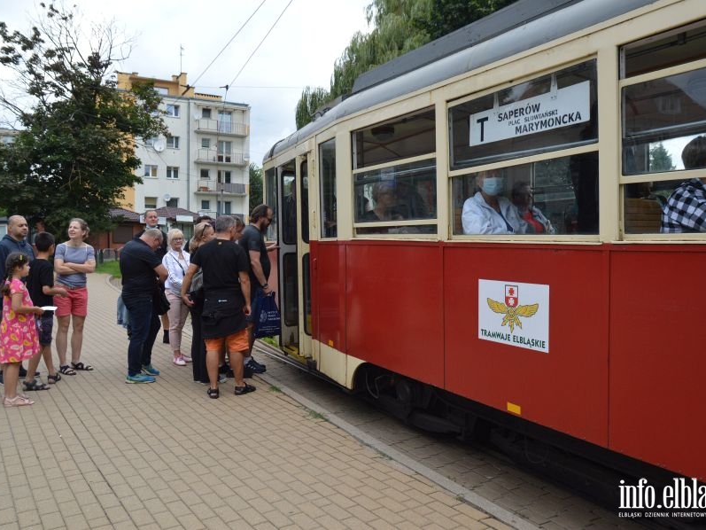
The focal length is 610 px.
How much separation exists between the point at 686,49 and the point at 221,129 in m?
59.8

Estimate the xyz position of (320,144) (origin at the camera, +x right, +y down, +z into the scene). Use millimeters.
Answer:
(-327, -1207, 6044)

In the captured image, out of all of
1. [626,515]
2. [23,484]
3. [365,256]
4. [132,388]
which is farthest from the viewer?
[132,388]

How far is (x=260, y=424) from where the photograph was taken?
5.55 metres

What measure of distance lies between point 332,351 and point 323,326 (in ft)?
0.94

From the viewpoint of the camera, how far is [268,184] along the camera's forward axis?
8022 mm

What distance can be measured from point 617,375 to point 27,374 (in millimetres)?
5979

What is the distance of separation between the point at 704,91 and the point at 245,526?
130 inches

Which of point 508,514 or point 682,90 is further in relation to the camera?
point 508,514

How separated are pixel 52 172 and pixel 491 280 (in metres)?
23.8

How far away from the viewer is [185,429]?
17.7 feet

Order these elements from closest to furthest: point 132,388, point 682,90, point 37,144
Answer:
point 682,90, point 132,388, point 37,144

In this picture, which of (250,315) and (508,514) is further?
(250,315)

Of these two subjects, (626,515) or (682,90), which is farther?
(626,515)

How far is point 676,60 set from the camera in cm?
281

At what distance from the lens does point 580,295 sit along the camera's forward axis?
10.3 ft

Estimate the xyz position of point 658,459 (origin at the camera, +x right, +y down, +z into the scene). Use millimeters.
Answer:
(1427, 908, 2807)

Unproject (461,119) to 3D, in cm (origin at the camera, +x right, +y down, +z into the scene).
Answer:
(72, -98, 405)

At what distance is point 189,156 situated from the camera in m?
55.9

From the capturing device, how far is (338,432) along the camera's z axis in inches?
208

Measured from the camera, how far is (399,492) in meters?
4.03

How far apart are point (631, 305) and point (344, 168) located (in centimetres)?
310

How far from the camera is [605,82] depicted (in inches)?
120
